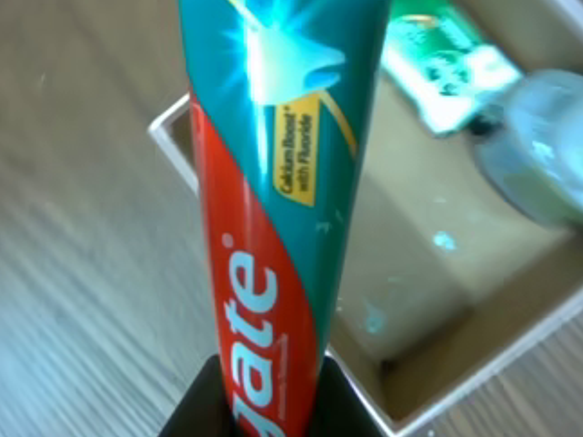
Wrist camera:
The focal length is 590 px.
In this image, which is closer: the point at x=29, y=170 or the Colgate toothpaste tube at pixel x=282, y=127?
Colgate toothpaste tube at pixel x=282, y=127
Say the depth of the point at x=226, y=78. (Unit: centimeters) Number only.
6.4
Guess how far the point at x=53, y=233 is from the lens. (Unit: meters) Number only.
0.391
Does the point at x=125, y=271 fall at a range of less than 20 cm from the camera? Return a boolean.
False
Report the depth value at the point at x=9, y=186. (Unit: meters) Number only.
0.394
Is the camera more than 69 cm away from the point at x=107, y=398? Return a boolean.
False
